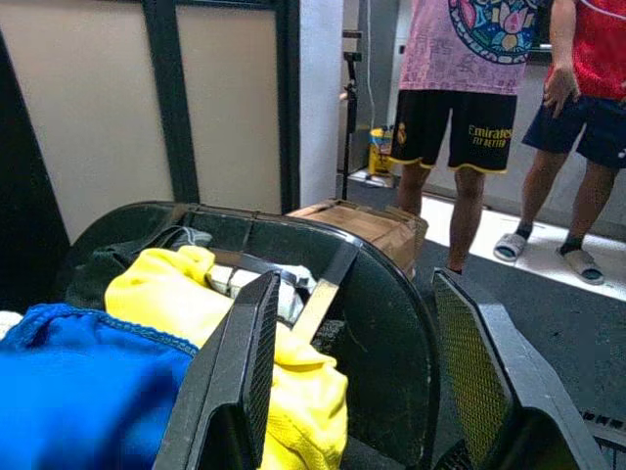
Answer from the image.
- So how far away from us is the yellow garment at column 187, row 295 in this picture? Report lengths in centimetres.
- 26.0cm.
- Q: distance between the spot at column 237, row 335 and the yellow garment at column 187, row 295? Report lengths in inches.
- 7.5in.
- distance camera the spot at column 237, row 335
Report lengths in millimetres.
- 82mm.
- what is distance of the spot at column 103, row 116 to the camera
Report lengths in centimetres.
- 73.6cm.
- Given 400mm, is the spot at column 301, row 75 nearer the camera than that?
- No.
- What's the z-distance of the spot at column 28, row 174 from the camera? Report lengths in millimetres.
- 403mm.
